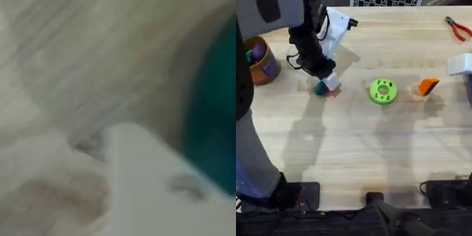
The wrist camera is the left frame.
The estimated depth of the spot at <83, 138> from the camera is 19.9 cm.
The image puts the spot at <195, 50> at a depth of 18.1 cm.
In camera coordinates, the spot at <20, 171> has a depth of 20.6 cm.
Of the spot at <108, 28> and the spot at <89, 197>, the camera is closer to the spot at <108, 28>.
As the crow flies, the spot at <20, 171> to the spot at <83, 138> is 3.3 cm.
